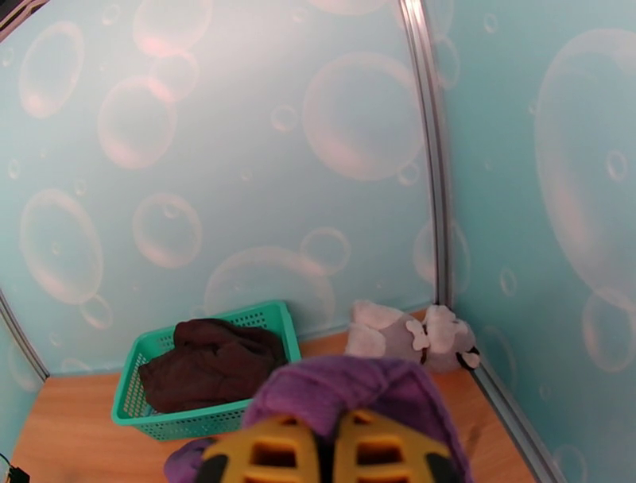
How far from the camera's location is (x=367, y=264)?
2.268 feet

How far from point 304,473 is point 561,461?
1.763ft

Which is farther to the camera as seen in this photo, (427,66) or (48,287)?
(48,287)

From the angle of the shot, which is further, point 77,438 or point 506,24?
point 77,438

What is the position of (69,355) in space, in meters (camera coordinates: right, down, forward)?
(-0.732, 0.299, 0.686)

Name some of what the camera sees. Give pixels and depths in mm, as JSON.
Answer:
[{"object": "trousers", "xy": [349, 389], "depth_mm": 85}]

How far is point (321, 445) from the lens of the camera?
7.0 cm

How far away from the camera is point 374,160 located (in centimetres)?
60.5

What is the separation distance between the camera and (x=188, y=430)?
46.0cm

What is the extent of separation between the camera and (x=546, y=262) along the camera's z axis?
0.375 m

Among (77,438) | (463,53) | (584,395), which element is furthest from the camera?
(77,438)

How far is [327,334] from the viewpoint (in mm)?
727

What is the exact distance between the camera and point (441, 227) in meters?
0.653

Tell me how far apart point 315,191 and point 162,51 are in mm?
404

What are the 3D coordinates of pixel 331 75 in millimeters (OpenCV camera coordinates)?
(9, -309, 530)

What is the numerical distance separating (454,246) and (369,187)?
0.718 ft

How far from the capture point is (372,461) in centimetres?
7.0

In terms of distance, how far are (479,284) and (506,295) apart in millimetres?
91
